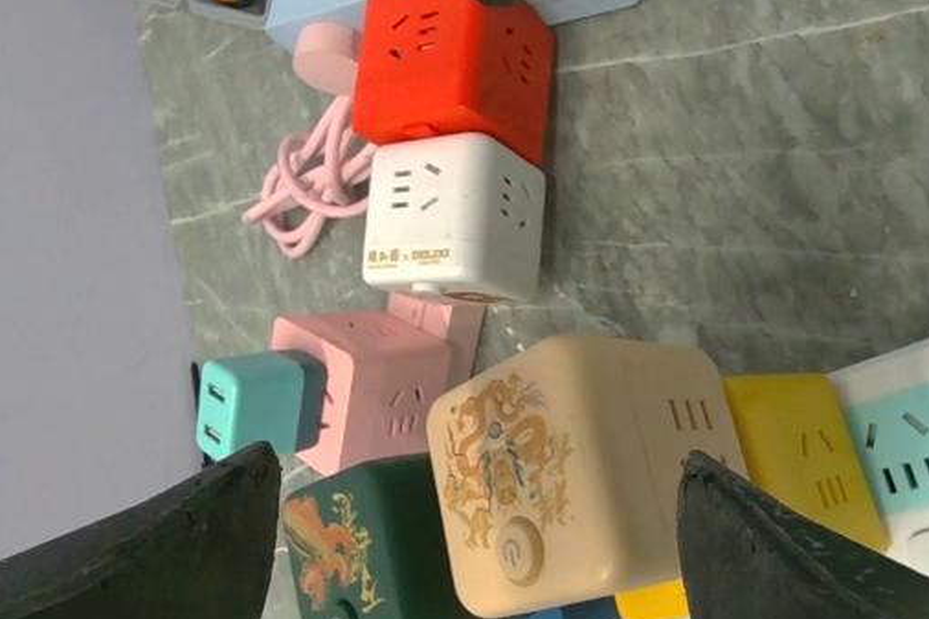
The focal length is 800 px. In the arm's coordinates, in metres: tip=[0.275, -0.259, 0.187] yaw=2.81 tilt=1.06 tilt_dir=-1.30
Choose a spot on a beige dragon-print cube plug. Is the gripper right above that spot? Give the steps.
Beige dragon-print cube plug: at (579, 478)
Where the gripper would land: (573, 446)
Offset right in the picture ≈ 0.002 m
Offset up in the picture ≈ -0.007 m
Picture right, in the arm's axes = (cos(yaw), sin(yaw)) = (cos(2.81), sin(2.81)) = (-0.946, 0.326)
Picture up, in the arm's axes = (-sin(yaw), cos(yaw)) = (-0.326, -0.946)
Move = offset right · picture right + offset up · picture up = 0.002 · (-0.946, 0.326) + (-0.007) · (-0.326, -0.946) = (0.000, 0.007) m
Goal = tip + move = (0.275, -0.259) + (0.000, 0.007) = (0.275, -0.252) m
Distance to move = √(0.000² + 0.007²) = 0.007 m
Lined up (within 0.02 m)? 0.007 < 0.02, so yes
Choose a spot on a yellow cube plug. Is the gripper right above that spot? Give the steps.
Yellow cube plug: at (808, 458)
Where the gripper would land: (573, 446)
Offset right in the picture ≈ 0.012 m
Offset up in the picture ≈ -0.013 m
Picture right, in the arm's axes = (cos(yaw), sin(yaw)) = (cos(2.81), sin(2.81)) = (-0.946, 0.326)
Picture up, in the arm's axes = (-sin(yaw), cos(yaw)) = (-0.326, -0.946)
Move = offset right · picture right + offset up · picture up = 0.012 · (-0.946, 0.326) + (-0.013) · (-0.326, -0.946) = (-0.007, 0.016) m
Goal = tip + move = (0.275, -0.259) + (-0.007, 0.016) = (0.268, -0.243) m
Distance to move = √((-0.007)² + 0.016²) = 0.017 m
Lined up (within 0.02 m)? 0.017 < 0.02, so yes
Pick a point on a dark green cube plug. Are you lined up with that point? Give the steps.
Dark green cube plug: at (357, 559)
Where the gripper would land: (573, 446)
Offset right in the picture ≈ -0.080 m
Offset up in the picture ≈ -0.043 m
Picture right, in the arm's axes = (cos(yaw), sin(yaw)) = (cos(2.81), sin(2.81)) = (-0.946, 0.326)
Picture up, in the arm's axes = (-sin(yaw), cos(yaw)) = (-0.326, -0.946)
Move = offset right · picture right + offset up · picture up = -0.080 · (-0.946, 0.326) + (-0.043) · (-0.326, -0.946) = (0.090, 0.015) m
Goal = tip + move = (0.275, -0.259) + (0.090, 0.015) = (0.365, -0.244) m
Distance to move = √(0.090² + 0.015²) = 0.091 m
Lined up (within 0.02 m)? 0.091 ≥ 0.02, so no
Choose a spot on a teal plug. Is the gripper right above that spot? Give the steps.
Teal plug: at (257, 408)
Where the gripper would land: (573, 446)
Offset right in the picture ≈ -0.188 m
Offset up in the picture ≈ -0.013 m, ignoring height (the point only appears above the landing spot because of the viewpoint)
Picture right, in the arm's axes = (cos(yaw), sin(yaw)) = (cos(2.81), sin(2.81)) = (-0.946, 0.326)
Picture up, in the arm's axes = (-sin(yaw), cos(yaw)) = (-0.326, -0.946)
Move = offset right · picture right + offset up · picture up = -0.188 · (-0.946, 0.326) + (-0.013) · (-0.326, -0.946) = (0.182, -0.049) m
Goal = tip + move = (0.275, -0.259) + (0.182, -0.049) = (0.457, -0.308) m
Distance to move = √(0.182² + (-0.049)²) = 0.188 m
Lined up (within 0.02 m)? 0.188 ≥ 0.02, so no
